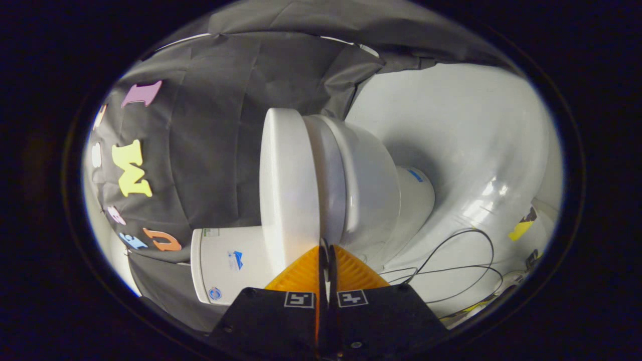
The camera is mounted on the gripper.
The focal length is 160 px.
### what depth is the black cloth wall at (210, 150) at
Around 71.9 cm.

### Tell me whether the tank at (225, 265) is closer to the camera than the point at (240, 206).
Yes.

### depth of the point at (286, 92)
Around 75.5 cm.

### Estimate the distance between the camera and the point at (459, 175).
Around 34.6 cm.

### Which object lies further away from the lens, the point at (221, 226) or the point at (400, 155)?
The point at (221, 226).

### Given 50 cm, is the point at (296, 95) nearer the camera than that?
No.

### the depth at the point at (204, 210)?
Around 84.6 cm.

